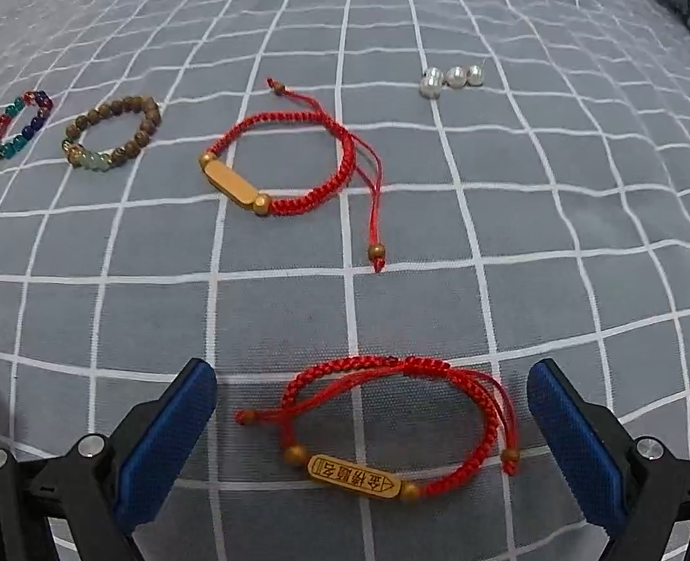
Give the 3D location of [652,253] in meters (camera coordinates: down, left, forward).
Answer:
(-0.011, -0.148, 0.147)

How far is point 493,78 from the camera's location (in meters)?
0.199

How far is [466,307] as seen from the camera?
0.450ft

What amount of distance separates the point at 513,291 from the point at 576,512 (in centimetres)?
9.1

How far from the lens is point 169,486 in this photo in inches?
3.08

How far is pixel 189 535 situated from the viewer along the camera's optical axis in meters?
0.106

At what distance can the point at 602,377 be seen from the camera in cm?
12.6

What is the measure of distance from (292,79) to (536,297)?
0.165 metres

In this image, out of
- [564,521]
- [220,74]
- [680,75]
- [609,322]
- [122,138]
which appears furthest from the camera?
[680,75]

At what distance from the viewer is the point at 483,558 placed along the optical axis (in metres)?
0.103

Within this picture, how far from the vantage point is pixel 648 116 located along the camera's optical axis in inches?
7.54

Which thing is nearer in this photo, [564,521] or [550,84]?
[564,521]

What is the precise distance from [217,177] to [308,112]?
5.4cm

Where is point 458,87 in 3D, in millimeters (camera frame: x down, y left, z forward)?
(-107, -62, 192)

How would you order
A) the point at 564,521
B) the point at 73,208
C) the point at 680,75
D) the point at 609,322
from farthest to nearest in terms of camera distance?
the point at 680,75, the point at 73,208, the point at 609,322, the point at 564,521

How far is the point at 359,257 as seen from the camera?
14.5 centimetres

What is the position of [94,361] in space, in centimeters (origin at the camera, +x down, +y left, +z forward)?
(3.2, 9.6, 12.7)

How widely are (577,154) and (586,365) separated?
112 mm

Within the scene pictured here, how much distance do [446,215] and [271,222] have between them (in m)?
0.070

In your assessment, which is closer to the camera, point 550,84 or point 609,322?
point 609,322

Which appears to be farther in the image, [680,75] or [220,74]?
[680,75]

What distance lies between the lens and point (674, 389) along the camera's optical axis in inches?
4.78

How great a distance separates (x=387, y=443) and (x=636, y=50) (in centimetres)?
38.7
